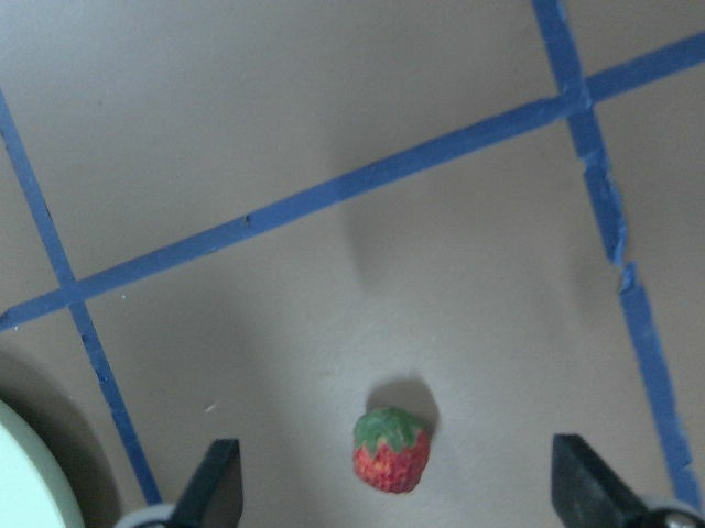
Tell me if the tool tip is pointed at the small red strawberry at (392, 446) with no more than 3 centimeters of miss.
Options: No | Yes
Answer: Yes
